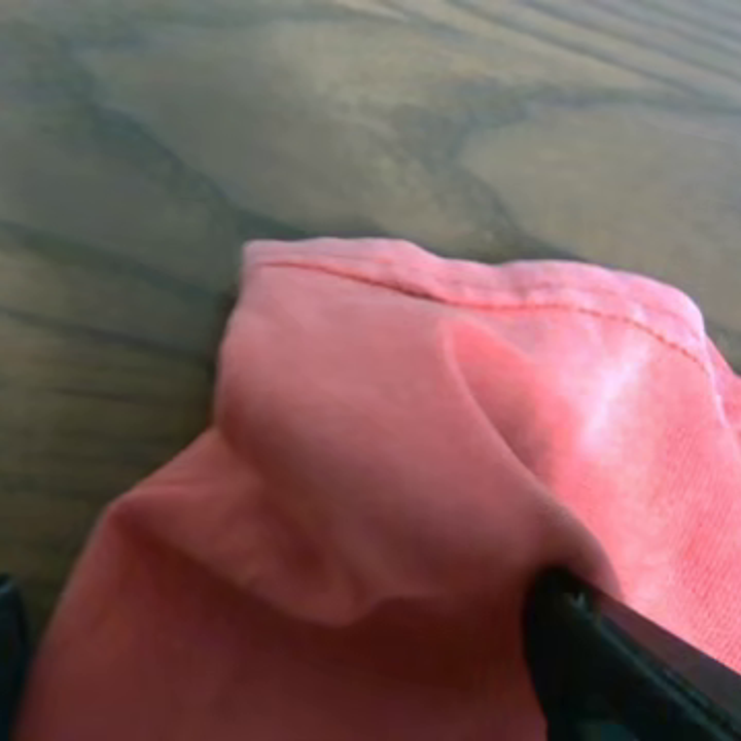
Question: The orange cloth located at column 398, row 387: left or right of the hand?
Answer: Horizontally, the orange cloth located at column 398, row 387 is offset from the gripper to the right.

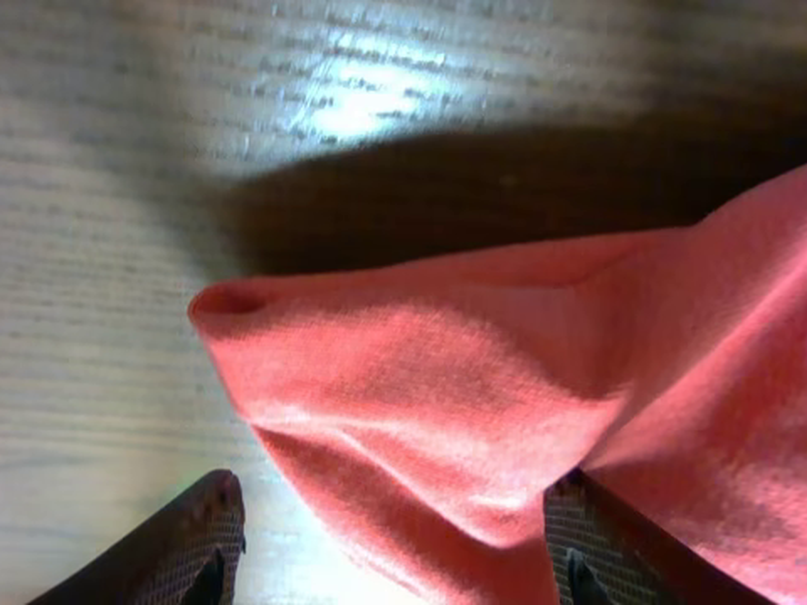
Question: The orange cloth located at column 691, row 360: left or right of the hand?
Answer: Horizontally, the orange cloth located at column 691, row 360 is offset from the gripper to the right.

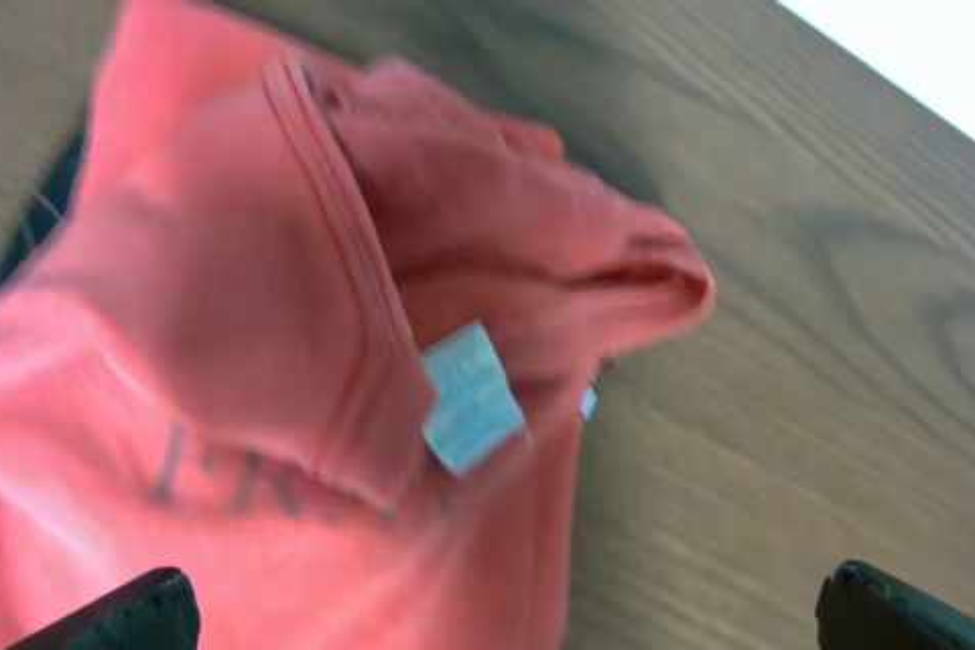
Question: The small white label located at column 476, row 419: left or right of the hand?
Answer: Horizontally, the small white label located at column 476, row 419 is offset from the gripper to the left.

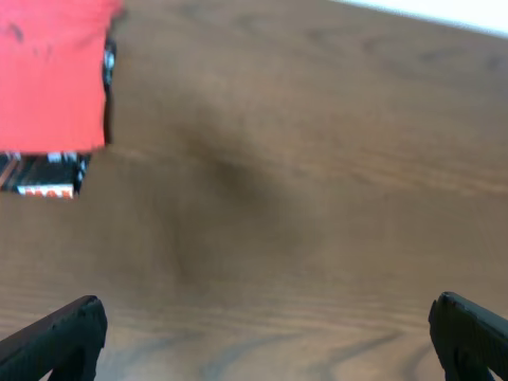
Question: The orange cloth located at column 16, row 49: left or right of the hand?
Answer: Horizontally, the orange cloth located at column 16, row 49 is offset from the gripper to the left.

